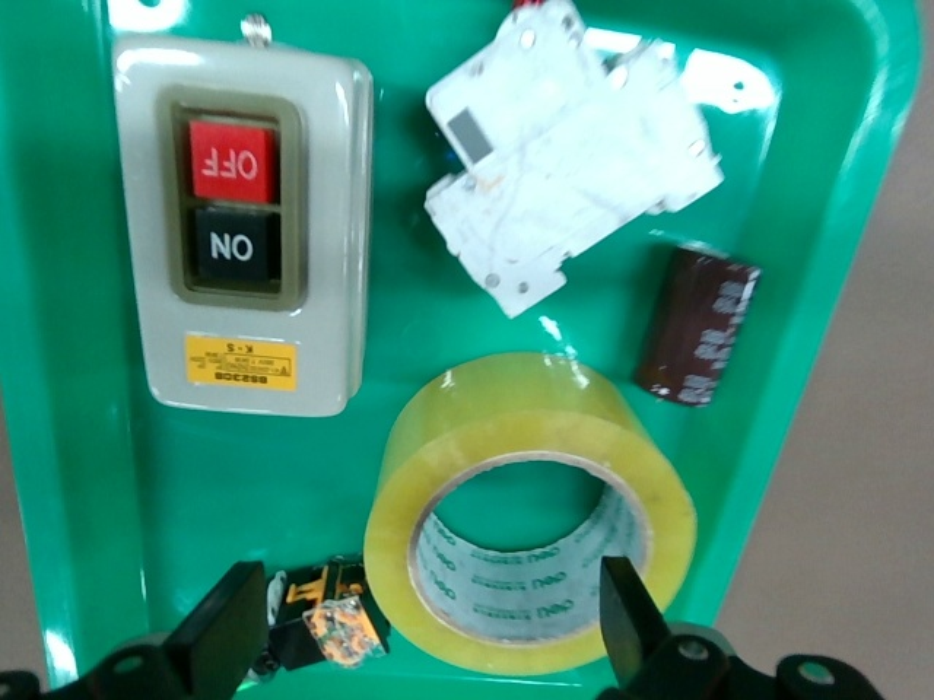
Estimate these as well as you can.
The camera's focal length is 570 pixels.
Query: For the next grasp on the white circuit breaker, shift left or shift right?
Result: Right
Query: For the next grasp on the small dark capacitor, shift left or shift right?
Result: Right
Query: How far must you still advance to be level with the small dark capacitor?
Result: Around 0.026 m
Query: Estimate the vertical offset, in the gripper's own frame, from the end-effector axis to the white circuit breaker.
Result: Up 0.113 m
